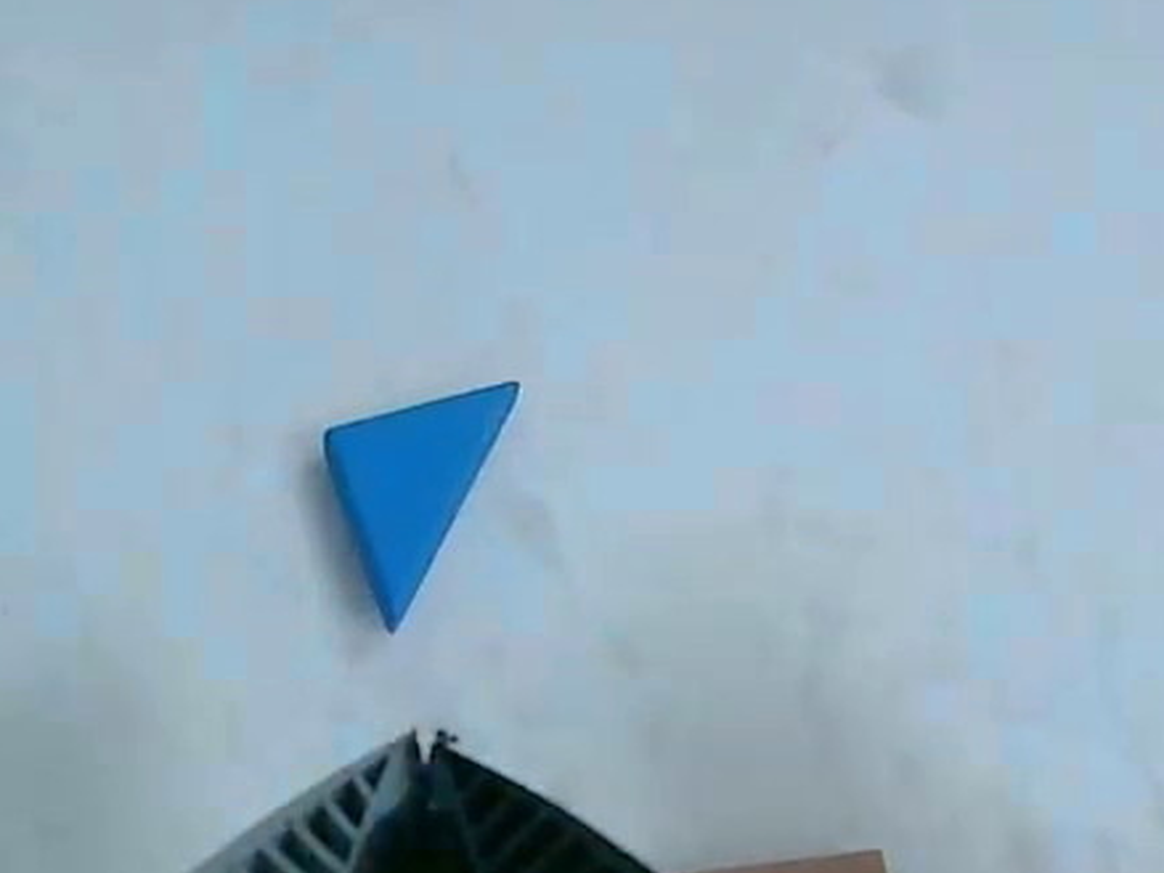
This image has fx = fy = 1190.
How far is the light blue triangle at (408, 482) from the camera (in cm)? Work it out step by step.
True span ≈ 2.4 cm
Opposite edges: (325, 439), (461, 510)
Span in the image = √((461 − 325)² + (510 − 439)²) = 153 px
Depth = focal length × true span / span in the image = 1190 × 2.4 / 153 = 18.7 cm
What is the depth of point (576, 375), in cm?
20.4
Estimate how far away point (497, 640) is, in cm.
18.6
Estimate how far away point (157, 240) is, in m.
0.20
